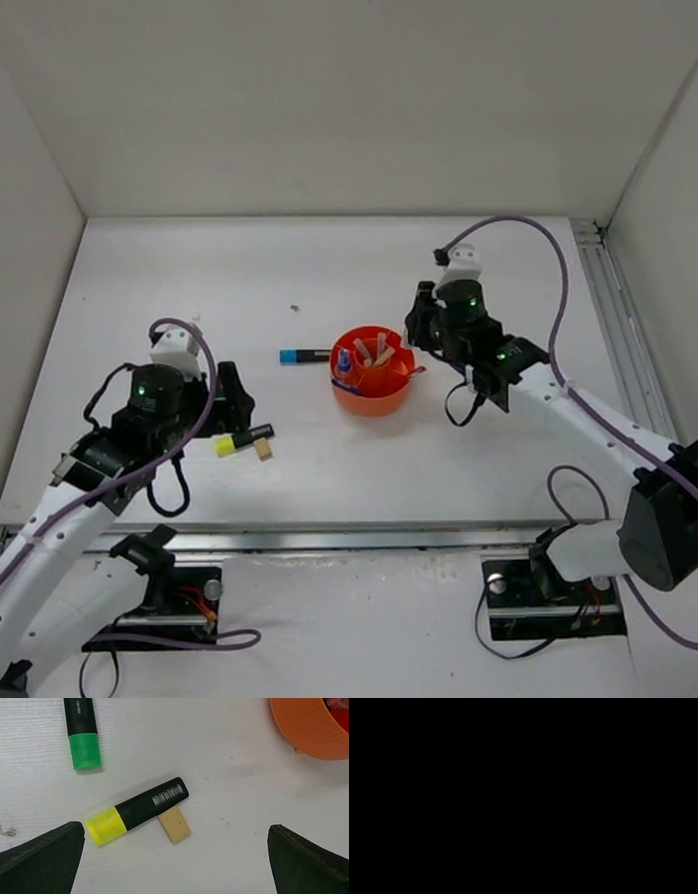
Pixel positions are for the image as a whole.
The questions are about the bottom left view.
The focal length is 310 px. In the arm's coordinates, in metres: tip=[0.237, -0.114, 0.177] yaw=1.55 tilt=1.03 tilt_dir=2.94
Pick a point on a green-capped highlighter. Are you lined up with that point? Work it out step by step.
Green-capped highlighter: pixel (80, 717)
Spot straight below the gripper: (133, 830)
Offset right in the picture ≈ -0.053 m
Offset up in the picture ≈ 0.105 m
Picture right, in the arm's axes = (cos(yaw), sin(yaw)) = (cos(1.55), sin(1.55)) = (0.021, 1.000)
Picture up, in the arm's axes = (-sin(yaw), cos(yaw)) = (-1.000, 0.021)
Move = offset right × picture right + offset up × picture up = -0.053 × (0.021, 1.000) + 0.105 × (-1.000, 0.021) = (-0.106, -0.051) m
Goal = tip + move = (0.237, -0.114) + (-0.106, -0.051) = (0.131, -0.165) m
Length of the move = √((-0.106)² + (-0.051)²) = 0.118 m
Lined up (within 0.02 m)? 0.118 ≥ 0.02, so no
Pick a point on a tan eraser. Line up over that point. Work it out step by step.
Tan eraser: pixel (174, 824)
Spot straight below the gripper: (133, 830)
Offset right in the picture ≈ 0.041 m
Offset up in the picture ≈ 0.006 m
Picture right, in the arm's axes = (cos(yaw), sin(yaw)) = (cos(1.55), sin(1.55)) = (0.021, 1.000)
Picture up, in the arm's axes = (-sin(yaw), cos(yaw)) = (-1.000, 0.021)
Move = offset right × picture right + offset up × picture up = 0.041 × (0.021, 1.000) + 0.006 × (-1.000, 0.021) = (-0.005, 0.041) m
Goal = tip + move = (0.237, -0.114) + (-0.005, 0.041) = (0.232, -0.073) m
Length of the move = √((-0.005)² + 0.041²) = 0.041 m
Lined up before moving (within 0.02 m)? 0.041 ≥ 0.02, so no
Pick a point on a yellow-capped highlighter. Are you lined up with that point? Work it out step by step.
Yellow-capped highlighter: pixel (137, 810)
Spot straight below the gripper: (133, 830)
Offset right in the picture ≈ 0.003 m
Offset up in the picture ≈ 0.020 m
Picture right, in the arm's axes = (cos(yaw), sin(yaw)) = (cos(1.55), sin(1.55)) = (0.021, 1.000)
Picture up, in the arm's axes = (-sin(yaw), cos(yaw)) = (-1.000, 0.021)
Move = offset right × picture right + offset up × picture up = 0.003 × (0.021, 1.000) + 0.020 × (-1.000, 0.021) = (-0.020, 0.003) m
Goal = tip + move = (0.237, -0.114) + (-0.020, 0.003) = (0.217, -0.111) m
Length of the move = √((-0.020)² + 0.003²) = 0.02022 m
Lined up (within 0.02 m)? 0.02022 ≥ 0.02, so no
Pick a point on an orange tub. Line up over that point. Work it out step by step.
Orange tub: pixel (301, 704)
Spot straight below the gripper: (133, 830)
Offset right in the picture ≈ 0.146 m
Offset up in the picture ≈ 0.119 m
Picture right, in the arm's axes = (cos(yaw), sin(yaw)) = (cos(1.55), sin(1.55)) = (0.021, 1.000)
Picture up, in the arm's axes = (-sin(yaw), cos(yaw)) = (-1.000, 0.021)
Move = offset right × picture right + offset up × picture up = 0.146 × (0.021, 1.000) + 0.119 × (-1.000, 0.021) = (-0.116, 0.148) m
Goal = tip + move = (0.237, -0.114) + (-0.116, 0.148) = (0.121, 0.034) m
Length of the move = √((-0.116)² + 0.148²) = 0.188 m
Lined up before moving (within 0.02 m)? 0.188 ≥ 0.02, so no
